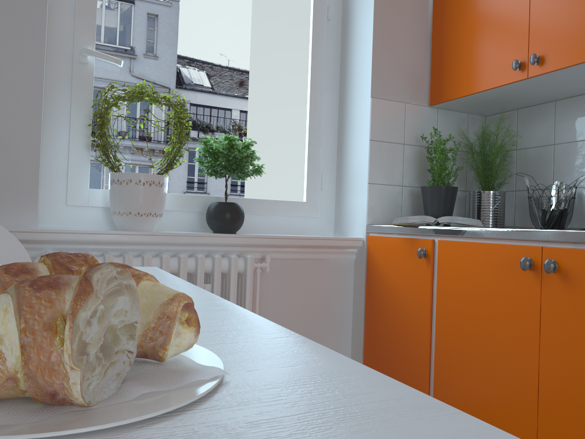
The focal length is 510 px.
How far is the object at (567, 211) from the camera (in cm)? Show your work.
Edge pixels: (574, 189), (561, 229)
Physical size ≈ 16.5 cm
Size in pixels = √((574 − 561)² + (229 − 189)²) = 42 px
Distance from the camera = focal length × physical size / size in pixels = 510 × 16.5 / 42 = 200.4 cm
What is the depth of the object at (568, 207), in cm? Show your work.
Edge pixels: (571, 183), (564, 229)
Physical size ≈ 18.4 cm
Size in pixels = √((571 − 564)² + (229 − 183)²) = 47 px
Distance from the camera = focal length × physical size / size in pixels = 510 × 18.4 / 47 = 199.7 cm
